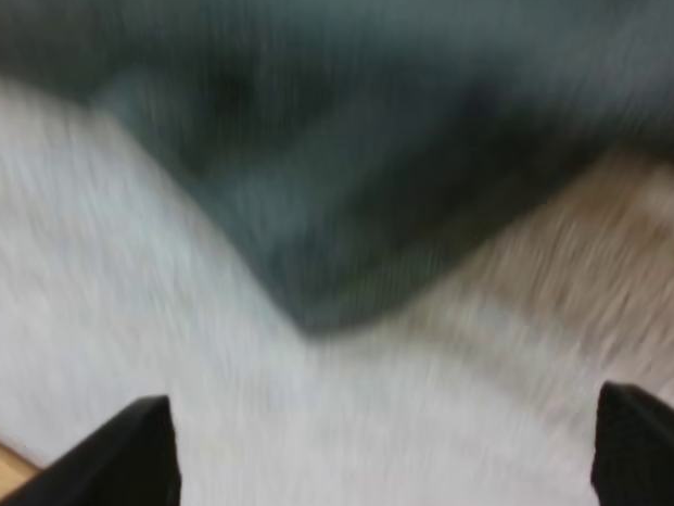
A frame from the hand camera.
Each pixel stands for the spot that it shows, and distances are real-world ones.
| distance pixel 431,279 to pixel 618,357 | 3 inches. |
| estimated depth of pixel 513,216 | 9 inches. |
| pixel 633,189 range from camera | 8 inches. |
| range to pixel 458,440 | 9 inches. |
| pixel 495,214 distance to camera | 9 inches. |
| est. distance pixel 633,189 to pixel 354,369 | 4 inches. |
